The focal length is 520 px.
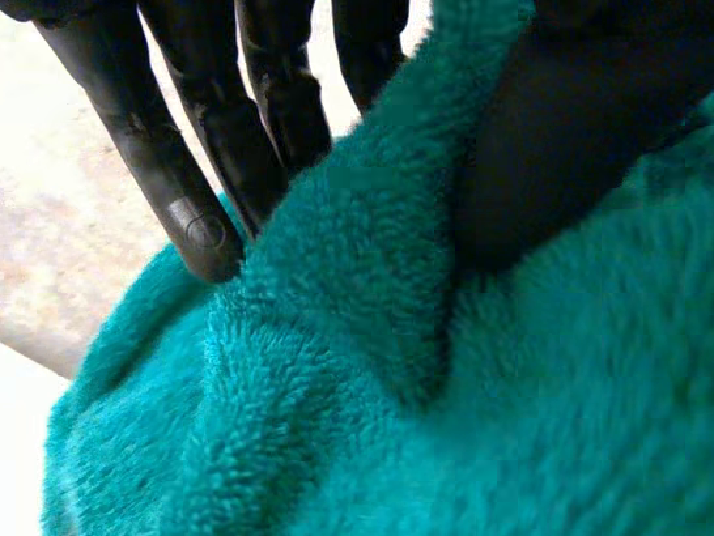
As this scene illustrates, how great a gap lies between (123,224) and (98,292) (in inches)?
2.34

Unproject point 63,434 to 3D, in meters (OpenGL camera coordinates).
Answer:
(-0.113, -0.064, -0.194)

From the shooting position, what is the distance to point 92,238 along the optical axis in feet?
1.356

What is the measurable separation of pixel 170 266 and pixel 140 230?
256mm

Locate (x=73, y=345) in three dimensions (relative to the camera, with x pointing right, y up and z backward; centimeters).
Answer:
(-23.2, -6.4, -41.5)

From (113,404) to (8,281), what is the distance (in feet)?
0.969

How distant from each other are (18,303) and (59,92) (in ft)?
0.569

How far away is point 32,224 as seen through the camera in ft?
1.336

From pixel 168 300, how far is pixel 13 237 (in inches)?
11.84

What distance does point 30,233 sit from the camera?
1.337 feet

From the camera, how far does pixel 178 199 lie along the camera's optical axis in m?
0.125

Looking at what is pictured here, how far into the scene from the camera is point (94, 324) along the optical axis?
41.6 cm

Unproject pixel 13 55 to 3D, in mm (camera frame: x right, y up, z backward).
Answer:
(-270, 168, -401)

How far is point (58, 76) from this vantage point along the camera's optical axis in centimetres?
40.6

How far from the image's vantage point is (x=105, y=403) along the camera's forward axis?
0.624 ft

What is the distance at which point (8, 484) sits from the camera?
29.2 cm

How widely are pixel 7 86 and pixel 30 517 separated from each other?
321mm

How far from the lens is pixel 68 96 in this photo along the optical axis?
40.7 cm
